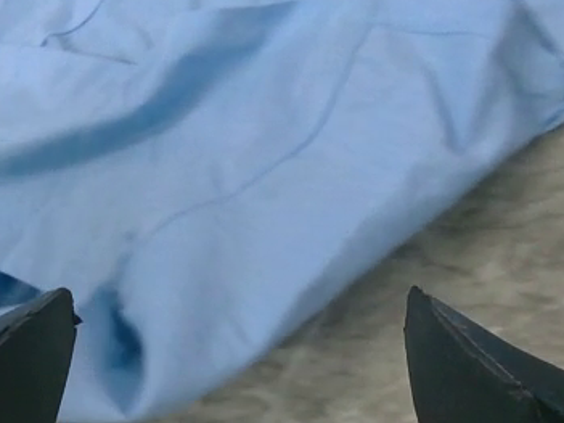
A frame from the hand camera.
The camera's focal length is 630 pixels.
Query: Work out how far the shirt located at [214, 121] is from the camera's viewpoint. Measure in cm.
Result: 35.4 cm
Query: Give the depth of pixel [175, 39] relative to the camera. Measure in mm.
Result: 343 mm
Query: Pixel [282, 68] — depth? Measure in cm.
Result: 35.1 cm
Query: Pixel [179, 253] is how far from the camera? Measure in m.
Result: 0.278 m
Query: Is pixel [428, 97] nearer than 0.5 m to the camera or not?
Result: yes
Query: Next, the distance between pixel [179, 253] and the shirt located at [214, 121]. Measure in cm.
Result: 10.2 cm
